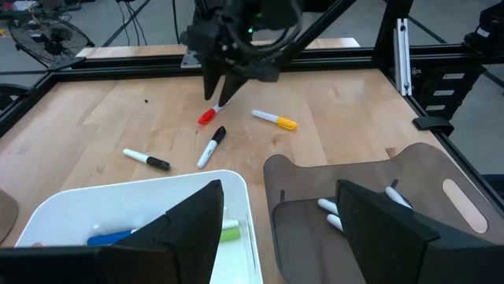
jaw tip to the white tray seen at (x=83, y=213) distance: 24.6 cm
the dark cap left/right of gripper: Left
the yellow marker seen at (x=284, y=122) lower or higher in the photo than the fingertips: Higher
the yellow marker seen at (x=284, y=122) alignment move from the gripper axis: Right: 4.0 cm, down: 5.6 cm
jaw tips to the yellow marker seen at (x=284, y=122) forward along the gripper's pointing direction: 31.6 cm
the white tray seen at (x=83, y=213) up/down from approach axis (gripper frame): Down: 10.0 cm
